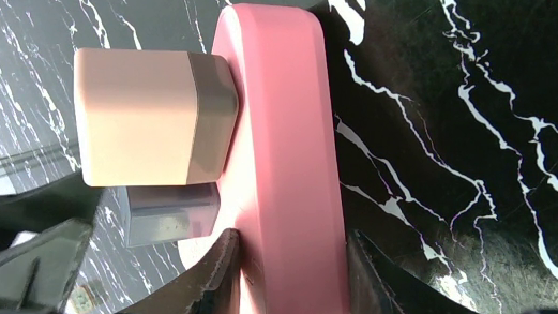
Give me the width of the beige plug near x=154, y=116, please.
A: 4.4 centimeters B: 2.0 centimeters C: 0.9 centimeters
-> A
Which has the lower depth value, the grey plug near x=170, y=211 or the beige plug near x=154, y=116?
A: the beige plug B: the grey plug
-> A
